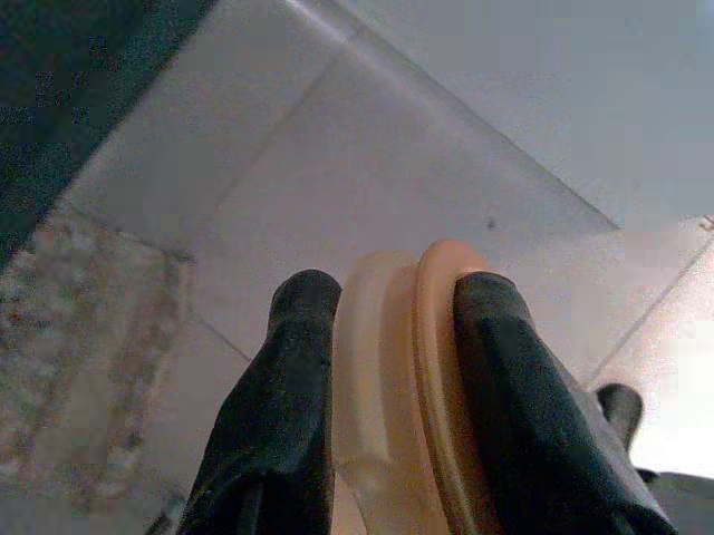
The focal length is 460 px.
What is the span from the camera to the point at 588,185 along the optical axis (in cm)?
59.0

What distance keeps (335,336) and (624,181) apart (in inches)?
22.56

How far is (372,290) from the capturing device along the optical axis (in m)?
0.089

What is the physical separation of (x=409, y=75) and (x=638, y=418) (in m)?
0.558

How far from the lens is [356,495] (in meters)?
0.066

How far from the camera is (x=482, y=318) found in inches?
2.92

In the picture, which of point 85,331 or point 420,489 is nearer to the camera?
point 420,489

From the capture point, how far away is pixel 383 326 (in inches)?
3.13

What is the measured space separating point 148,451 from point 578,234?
0.641 m

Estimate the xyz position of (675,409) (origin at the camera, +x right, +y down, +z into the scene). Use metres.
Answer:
(0.420, 0.191, 0.604)

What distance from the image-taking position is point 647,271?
0.606 m

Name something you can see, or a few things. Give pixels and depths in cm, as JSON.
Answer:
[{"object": "pale orange-rimmed container", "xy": [406, 379], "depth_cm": 7.0}]

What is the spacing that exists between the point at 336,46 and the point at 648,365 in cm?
60.9

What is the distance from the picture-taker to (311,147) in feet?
2.108

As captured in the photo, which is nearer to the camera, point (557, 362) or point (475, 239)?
point (557, 362)

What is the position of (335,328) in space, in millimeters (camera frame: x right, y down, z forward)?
(-4, 11, 78)

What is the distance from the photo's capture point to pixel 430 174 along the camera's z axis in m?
0.625
